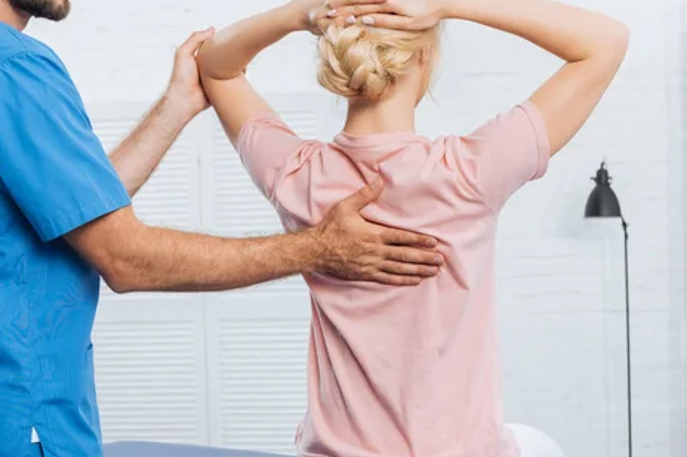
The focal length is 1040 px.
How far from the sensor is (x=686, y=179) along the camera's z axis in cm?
399

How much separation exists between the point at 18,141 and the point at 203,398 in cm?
283

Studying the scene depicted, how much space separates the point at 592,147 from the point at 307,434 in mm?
2678

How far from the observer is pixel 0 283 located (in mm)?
1298

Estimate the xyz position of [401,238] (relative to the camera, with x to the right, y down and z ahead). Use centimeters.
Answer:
(8, 1, 148)

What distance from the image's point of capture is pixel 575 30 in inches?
60.4

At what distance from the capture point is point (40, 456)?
1286 mm

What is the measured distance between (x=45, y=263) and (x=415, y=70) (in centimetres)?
61

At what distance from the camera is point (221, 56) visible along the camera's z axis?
70.7 inches

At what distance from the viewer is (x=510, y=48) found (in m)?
4.02

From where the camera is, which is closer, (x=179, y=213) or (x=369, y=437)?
(x=369, y=437)

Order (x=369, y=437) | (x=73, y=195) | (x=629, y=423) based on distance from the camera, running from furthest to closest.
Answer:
(x=629, y=423)
(x=369, y=437)
(x=73, y=195)

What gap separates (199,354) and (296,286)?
467 millimetres

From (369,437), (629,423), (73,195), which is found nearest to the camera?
(73,195)

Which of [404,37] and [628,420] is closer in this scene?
[404,37]

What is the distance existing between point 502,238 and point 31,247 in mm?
2890

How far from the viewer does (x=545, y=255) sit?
158 inches

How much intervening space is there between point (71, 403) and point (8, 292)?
161 millimetres

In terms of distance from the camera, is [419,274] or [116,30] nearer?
[419,274]

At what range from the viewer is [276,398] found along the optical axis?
3951 mm

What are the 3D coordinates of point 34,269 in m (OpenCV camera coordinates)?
(-0.39, 0.05, 1.32)

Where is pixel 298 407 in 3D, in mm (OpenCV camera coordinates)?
(-170, 676, 3931)

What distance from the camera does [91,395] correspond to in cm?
139
